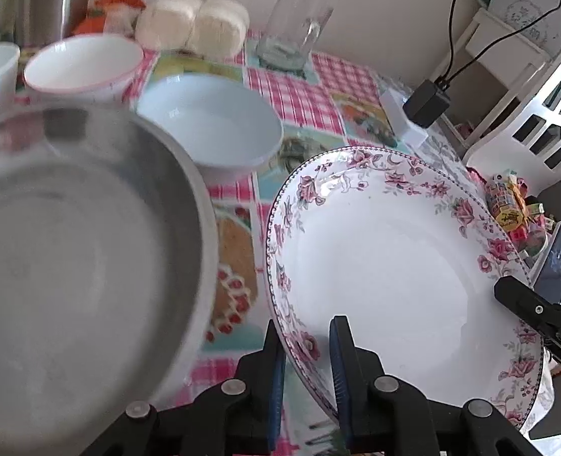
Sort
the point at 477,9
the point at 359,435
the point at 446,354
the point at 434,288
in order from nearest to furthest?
the point at 359,435
the point at 446,354
the point at 434,288
the point at 477,9

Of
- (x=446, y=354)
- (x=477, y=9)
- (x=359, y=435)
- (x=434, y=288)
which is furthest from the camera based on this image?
(x=477, y=9)

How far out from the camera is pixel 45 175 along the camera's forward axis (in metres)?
0.165

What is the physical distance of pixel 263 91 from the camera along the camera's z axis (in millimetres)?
355

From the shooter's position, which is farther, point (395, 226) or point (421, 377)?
point (395, 226)

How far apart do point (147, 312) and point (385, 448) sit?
0.405 feet

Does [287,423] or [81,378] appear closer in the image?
[81,378]

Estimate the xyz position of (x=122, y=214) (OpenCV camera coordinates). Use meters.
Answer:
(-0.095, -0.009, 0.169)

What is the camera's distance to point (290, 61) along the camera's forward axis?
16.73 inches

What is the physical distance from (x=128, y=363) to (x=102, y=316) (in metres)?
0.029

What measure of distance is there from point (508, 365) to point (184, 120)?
11.50 inches

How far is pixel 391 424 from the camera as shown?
6.2cm

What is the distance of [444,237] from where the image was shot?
0.616ft

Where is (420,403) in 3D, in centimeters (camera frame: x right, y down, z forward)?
(3.5, 4.4, 6.3)

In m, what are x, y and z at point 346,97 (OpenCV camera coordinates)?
(0.099, -0.203, 0.440)

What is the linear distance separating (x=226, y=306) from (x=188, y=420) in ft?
0.433

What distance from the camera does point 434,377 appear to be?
0.133 meters

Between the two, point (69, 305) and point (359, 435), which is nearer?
point (359, 435)

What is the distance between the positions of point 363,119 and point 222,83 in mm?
234

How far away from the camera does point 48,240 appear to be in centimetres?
14.5

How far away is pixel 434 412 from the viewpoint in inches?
2.55

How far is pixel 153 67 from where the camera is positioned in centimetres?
31.3

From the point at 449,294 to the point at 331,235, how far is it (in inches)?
3.31
